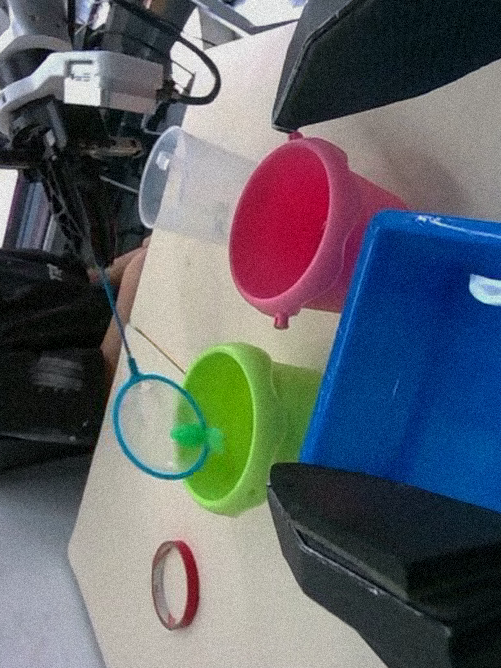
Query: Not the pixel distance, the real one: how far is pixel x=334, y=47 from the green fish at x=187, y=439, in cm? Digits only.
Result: 31.7
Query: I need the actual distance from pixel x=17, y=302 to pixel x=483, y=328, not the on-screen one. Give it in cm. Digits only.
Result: 85.2
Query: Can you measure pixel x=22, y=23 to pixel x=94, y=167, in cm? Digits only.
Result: 9.7
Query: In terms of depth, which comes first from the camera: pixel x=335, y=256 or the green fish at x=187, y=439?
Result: pixel x=335, y=256
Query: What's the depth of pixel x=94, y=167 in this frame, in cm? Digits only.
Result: 33.4
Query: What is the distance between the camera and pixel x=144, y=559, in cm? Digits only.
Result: 66.9
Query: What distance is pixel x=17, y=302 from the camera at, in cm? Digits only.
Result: 92.6
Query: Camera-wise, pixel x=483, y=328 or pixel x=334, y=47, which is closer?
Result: pixel x=334, y=47
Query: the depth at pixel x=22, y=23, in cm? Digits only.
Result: 31.0
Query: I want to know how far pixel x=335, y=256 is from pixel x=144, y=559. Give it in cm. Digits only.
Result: 53.9
